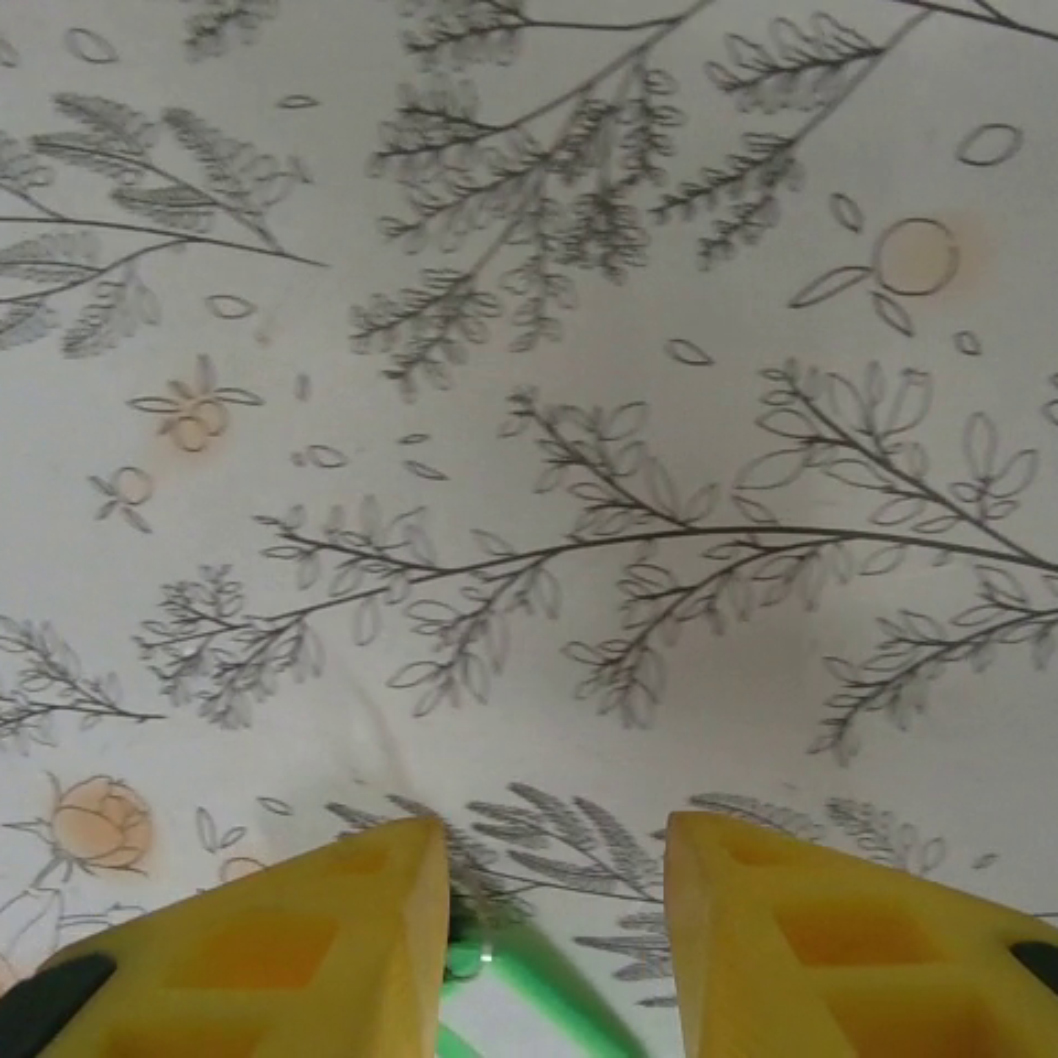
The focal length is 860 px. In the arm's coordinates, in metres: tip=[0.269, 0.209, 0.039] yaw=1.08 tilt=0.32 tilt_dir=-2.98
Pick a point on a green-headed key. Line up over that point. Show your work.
Green-headed key: at (545, 997)
Going straight down, the gripper lands at: (594, 747)
Error right in the picture ≈ -0.007 m
Error up in the picture ≈ -0.039 m
Picture right, in the arm's axes = (cos(yaw), sin(yaw)) = (cos(1.08), sin(1.08)) = (0.471, 0.882)
Picture up, in the arm's axes = (-sin(yaw), cos(yaw)) = (-0.882, 0.471)
Move = error right × picture right + error up × picture up = -0.007 × (0.471, 0.882) + (-0.039) × (-0.882, 0.471) = (0.031, -0.025) m
Goal = tip + move = (0.269, 0.209) + (0.031, -0.025) = (0.300, 0.184) m
Length of the move = √(0.031² + (-0.025)²) = 0.040 m
Lined up before moving (within 0.02 m)? 0.040 ≥ 0.02, so no
